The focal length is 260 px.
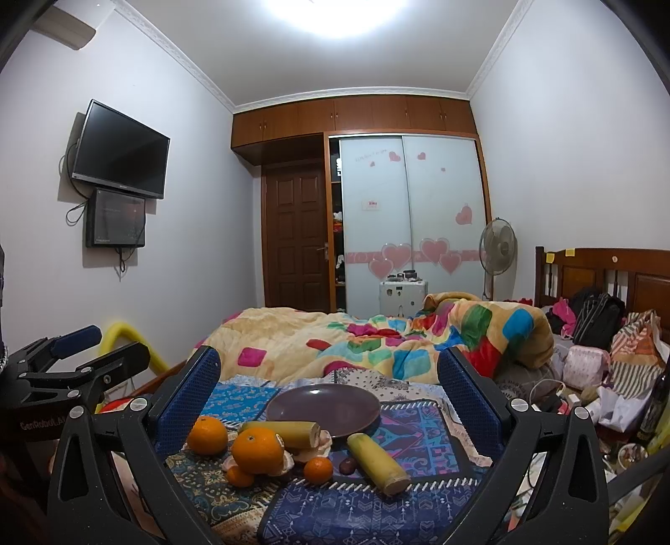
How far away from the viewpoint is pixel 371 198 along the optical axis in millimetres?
2271

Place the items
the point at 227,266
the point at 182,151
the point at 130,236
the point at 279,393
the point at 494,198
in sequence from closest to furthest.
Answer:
the point at 279,393, the point at 130,236, the point at 182,151, the point at 494,198, the point at 227,266

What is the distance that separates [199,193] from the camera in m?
1.903

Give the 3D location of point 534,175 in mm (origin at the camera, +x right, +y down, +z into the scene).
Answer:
(1438, -708, 1265)

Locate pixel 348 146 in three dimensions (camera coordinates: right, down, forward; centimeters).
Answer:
(20.7, -125.9, 227.0)

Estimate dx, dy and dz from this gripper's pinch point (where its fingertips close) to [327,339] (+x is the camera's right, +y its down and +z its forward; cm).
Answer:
(0.1, 19.6, 83.6)

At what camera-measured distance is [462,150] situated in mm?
2063

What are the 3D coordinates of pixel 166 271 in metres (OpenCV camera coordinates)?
(-1.100, -0.047, 1.538)

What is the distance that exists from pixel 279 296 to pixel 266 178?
57.89 inches

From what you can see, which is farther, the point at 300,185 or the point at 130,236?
the point at 300,185

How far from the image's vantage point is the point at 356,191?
2.292 metres

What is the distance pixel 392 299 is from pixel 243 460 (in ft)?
5.894

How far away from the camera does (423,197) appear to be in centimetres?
218.0

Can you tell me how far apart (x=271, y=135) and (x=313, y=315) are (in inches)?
79.09

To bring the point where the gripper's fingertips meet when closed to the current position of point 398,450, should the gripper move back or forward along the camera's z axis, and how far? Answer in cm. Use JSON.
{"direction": "forward", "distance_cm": 17.0}

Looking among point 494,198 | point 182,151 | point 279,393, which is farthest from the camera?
point 494,198

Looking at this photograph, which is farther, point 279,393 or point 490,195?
point 490,195

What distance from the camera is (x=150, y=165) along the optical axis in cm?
120.7

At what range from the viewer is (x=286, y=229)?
3.009 meters

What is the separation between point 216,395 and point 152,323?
4.044 ft

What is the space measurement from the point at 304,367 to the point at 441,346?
461 mm

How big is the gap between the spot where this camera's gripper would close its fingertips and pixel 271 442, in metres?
0.201

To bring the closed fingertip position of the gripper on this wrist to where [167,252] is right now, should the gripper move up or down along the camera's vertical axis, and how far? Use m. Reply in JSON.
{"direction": "up", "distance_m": 0.211}

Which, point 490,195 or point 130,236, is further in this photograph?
point 490,195

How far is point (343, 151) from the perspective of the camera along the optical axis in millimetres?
2283

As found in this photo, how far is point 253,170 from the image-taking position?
9.826 ft

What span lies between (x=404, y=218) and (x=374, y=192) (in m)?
0.358
